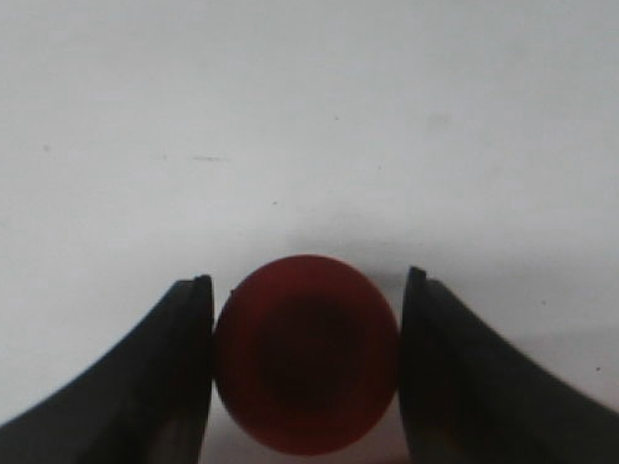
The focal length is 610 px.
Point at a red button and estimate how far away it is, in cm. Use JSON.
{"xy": [307, 338], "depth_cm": 11.5}
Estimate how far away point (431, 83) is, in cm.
22.1
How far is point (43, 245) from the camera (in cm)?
20.5
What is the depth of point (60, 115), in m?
0.216
